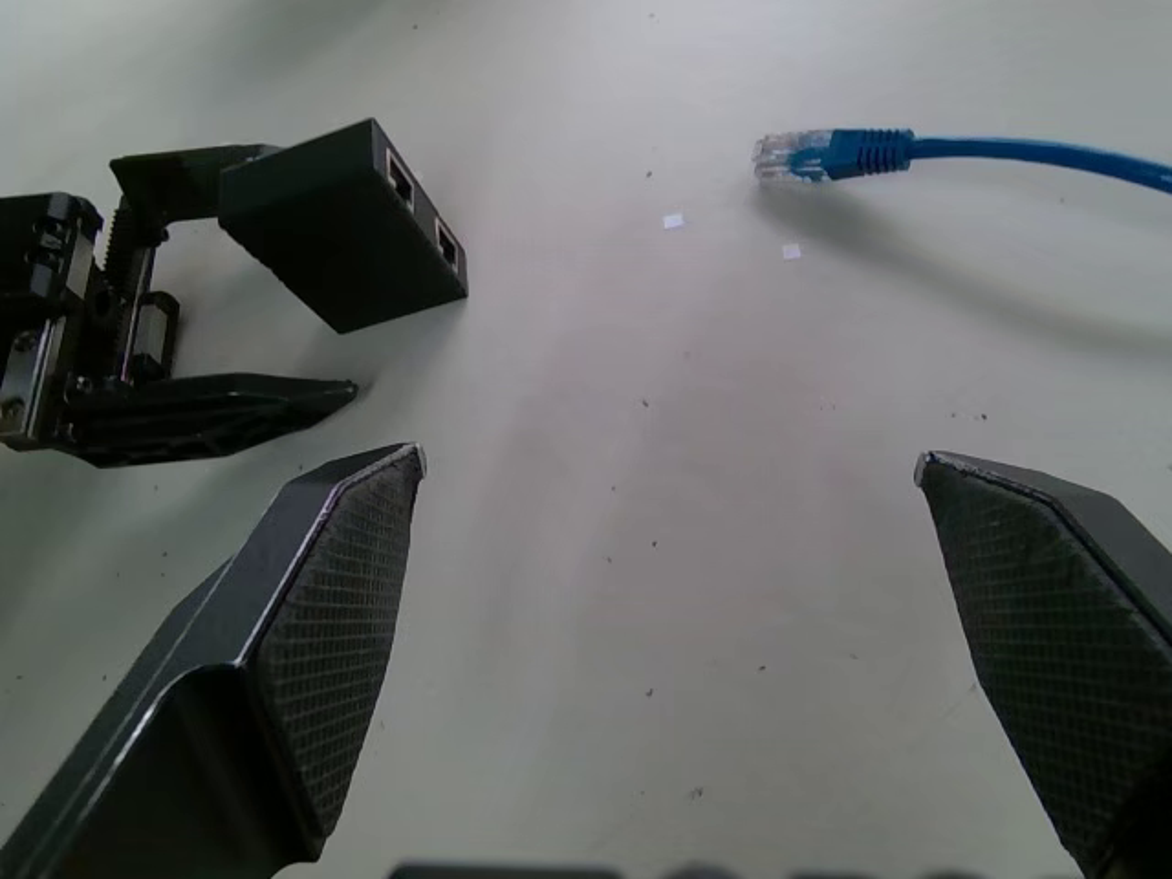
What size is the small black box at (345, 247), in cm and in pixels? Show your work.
Actual size ≈ 5.4 cm
Opposite edges: (309, 142), (372, 323)
Size in pixels = √((372 - 309)² + (323 - 142)²) = 192 px
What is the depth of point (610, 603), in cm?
16.0
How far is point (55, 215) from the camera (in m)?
0.196
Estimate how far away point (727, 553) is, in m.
0.158
